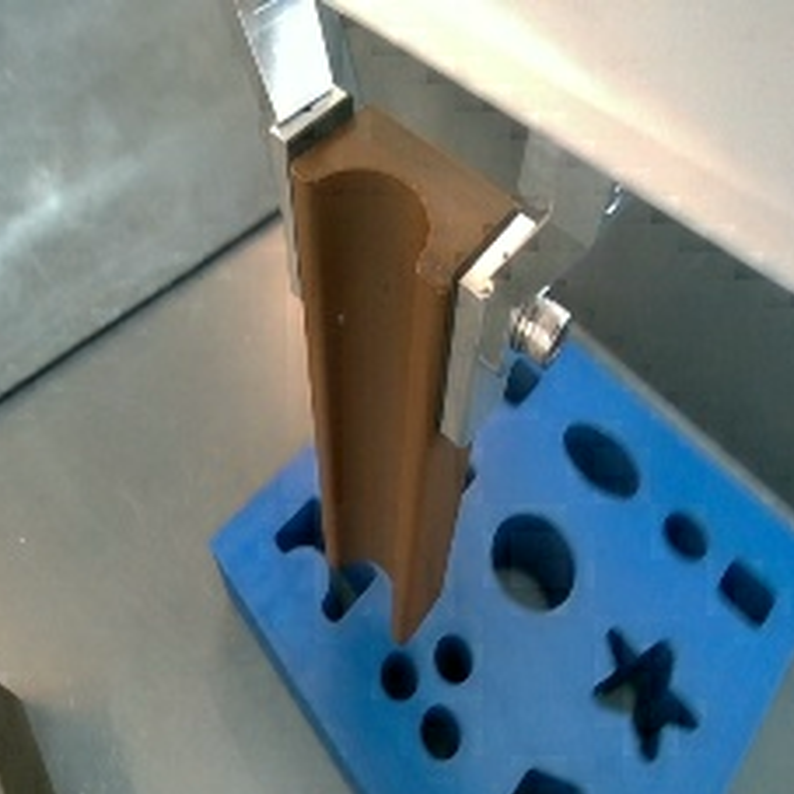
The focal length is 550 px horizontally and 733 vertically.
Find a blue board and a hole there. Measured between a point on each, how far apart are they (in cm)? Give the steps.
Blue board: pixel (582, 501), depth ~ 29.3 cm
Hole there: pixel (592, 452), depth ~ 32.7 cm
Difference in the image plane ~ 2.8 cm
Depth difference = 32.7 - 29.3 = 3.4 cm
Total distance = sqrt(difference in the image plane**2 + depth difference**2) = sqrt(2.8**2 + 3.4**2) = 4.4 cm
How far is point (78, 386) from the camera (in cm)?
40.1
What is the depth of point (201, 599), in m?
0.325
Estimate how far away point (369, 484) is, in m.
0.195
